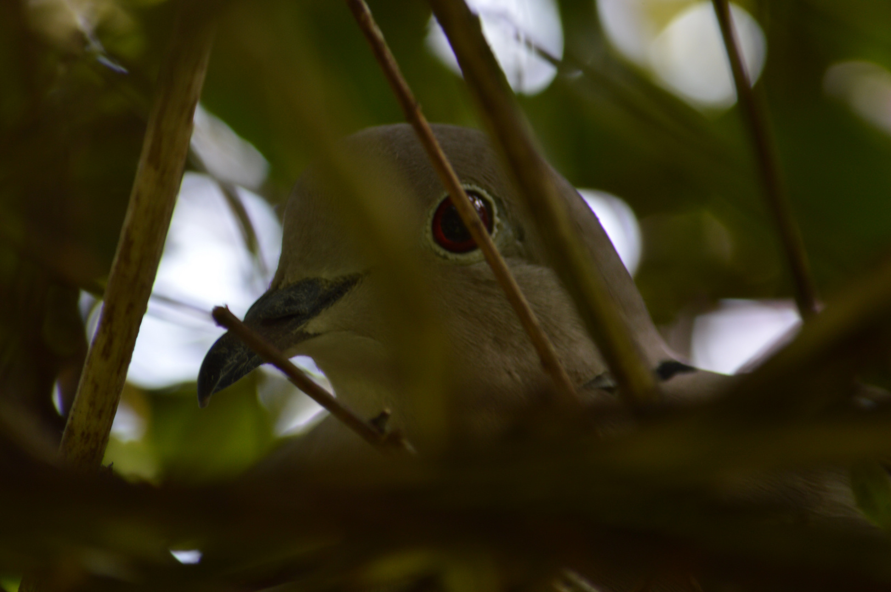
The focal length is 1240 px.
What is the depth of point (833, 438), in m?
0.101
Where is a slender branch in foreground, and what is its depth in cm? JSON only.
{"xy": [309, 386], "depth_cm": 12.9}
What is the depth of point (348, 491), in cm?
10.3
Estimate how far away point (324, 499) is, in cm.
10.3
